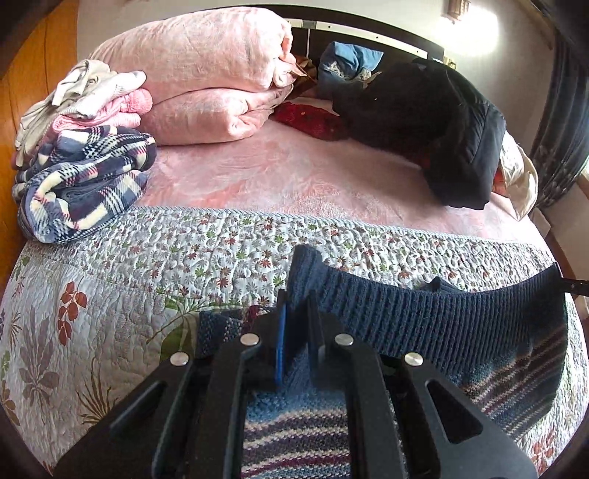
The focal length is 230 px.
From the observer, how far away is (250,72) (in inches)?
14.59

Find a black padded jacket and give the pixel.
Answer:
(442, 129)

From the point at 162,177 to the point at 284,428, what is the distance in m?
0.477

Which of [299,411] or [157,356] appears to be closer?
[299,411]

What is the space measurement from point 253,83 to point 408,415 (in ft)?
1.835

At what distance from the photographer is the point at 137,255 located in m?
0.269

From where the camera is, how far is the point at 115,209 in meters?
0.293

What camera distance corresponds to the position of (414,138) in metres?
0.497

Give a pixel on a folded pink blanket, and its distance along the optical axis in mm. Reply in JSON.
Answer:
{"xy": [206, 74], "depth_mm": 352}

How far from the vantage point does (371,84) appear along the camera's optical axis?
2.097ft

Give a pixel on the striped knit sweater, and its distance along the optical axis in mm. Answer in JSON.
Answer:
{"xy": [302, 435], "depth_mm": 154}

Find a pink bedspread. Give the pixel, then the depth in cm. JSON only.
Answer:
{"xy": [276, 177], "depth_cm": 43.0}

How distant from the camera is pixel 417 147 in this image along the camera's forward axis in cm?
51.1

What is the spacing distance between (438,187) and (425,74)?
0.370 m

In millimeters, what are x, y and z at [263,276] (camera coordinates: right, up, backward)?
(-41, -42, -272)

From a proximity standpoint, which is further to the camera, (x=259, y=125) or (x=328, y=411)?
(x=259, y=125)

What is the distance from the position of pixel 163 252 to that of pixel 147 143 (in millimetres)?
220

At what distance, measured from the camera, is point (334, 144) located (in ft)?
1.865

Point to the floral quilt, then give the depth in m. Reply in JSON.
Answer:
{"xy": [110, 295], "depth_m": 0.223}

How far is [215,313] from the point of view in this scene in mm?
213

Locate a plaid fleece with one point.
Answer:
[85, 181]

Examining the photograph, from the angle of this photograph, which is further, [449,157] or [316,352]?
[449,157]

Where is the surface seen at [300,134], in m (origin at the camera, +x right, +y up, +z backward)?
(0.011, 0.306, -0.594)
